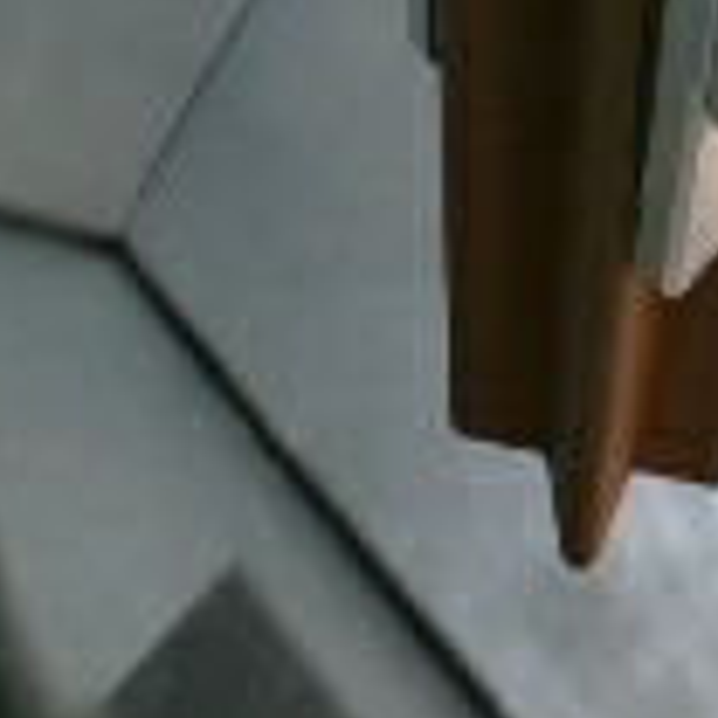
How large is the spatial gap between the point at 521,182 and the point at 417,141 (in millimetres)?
370

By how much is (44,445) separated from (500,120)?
24.8cm

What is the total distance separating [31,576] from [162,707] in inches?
2.22

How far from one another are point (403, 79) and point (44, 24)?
166mm

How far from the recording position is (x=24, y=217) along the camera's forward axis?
45.9 cm

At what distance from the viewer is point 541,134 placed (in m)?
0.14

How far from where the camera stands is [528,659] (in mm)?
380

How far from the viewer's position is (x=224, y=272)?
1.582 ft

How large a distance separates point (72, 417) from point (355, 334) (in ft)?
0.41

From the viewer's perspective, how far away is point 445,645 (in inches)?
15.29

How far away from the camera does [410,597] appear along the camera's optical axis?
398 mm

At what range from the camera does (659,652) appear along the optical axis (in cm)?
37.7

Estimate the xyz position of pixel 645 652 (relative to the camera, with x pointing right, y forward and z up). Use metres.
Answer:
(0.102, 0.378, -0.079)

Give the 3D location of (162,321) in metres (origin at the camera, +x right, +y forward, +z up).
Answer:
(-0.082, 0.479, 0.013)

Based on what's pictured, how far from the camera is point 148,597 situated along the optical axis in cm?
32.8

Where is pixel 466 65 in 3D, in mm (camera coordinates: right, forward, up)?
(14, 139, 29)

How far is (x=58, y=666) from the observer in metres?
0.28

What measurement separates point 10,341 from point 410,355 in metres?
0.15
